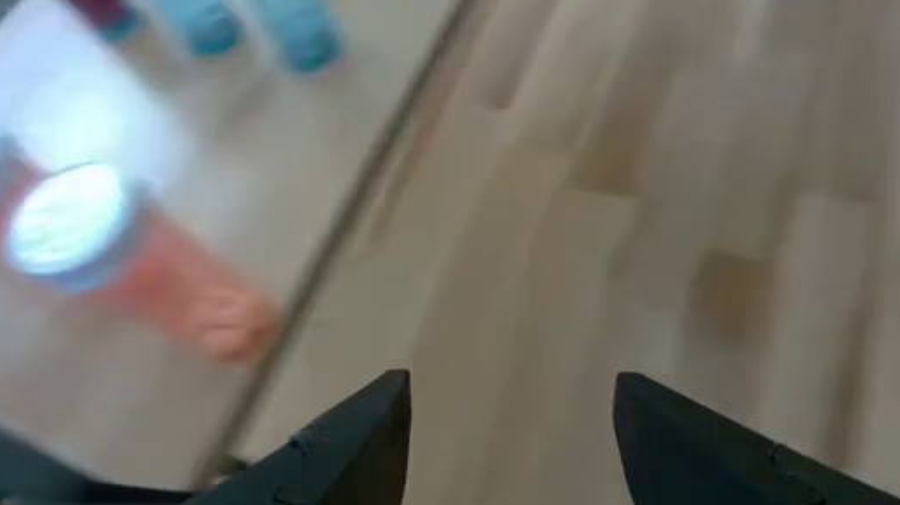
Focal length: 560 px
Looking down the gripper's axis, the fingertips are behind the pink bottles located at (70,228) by 6.3 centimeters.
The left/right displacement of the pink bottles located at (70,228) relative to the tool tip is 12.8 centimeters left.
